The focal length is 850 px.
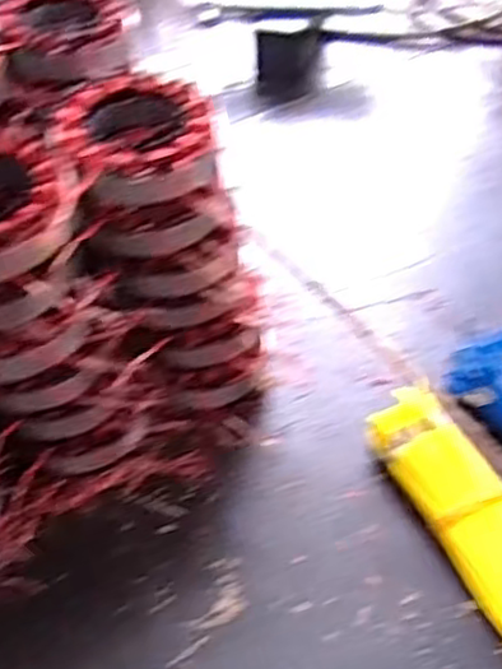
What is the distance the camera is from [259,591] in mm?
465

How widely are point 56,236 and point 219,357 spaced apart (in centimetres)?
16.1

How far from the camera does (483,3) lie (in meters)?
0.967

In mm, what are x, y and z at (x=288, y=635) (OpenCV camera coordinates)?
(21, 164, 444)

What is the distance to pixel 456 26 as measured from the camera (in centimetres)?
94.8

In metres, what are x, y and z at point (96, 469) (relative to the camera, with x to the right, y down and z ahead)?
(-0.099, 0.086, 0.529)

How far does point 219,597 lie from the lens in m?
0.464

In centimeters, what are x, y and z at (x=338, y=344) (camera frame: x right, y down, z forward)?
(6.0, 0.9, 59.7)

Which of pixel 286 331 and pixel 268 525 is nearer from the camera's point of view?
pixel 268 525

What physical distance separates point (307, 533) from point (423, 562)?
0.068m

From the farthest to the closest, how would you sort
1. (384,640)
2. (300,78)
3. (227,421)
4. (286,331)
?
(300,78) > (286,331) > (227,421) > (384,640)

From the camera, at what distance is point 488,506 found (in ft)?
1.526

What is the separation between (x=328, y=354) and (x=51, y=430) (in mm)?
198

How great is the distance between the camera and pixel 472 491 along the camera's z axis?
487 mm

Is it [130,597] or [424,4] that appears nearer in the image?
[130,597]

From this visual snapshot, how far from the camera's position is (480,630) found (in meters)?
0.440

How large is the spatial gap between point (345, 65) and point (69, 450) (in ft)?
1.960

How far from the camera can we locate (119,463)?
0.531 m

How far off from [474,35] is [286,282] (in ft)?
1.475

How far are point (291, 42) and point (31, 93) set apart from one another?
41.0cm

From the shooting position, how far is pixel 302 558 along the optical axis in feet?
1.573

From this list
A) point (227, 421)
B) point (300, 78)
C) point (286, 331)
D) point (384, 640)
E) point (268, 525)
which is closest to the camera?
point (384, 640)
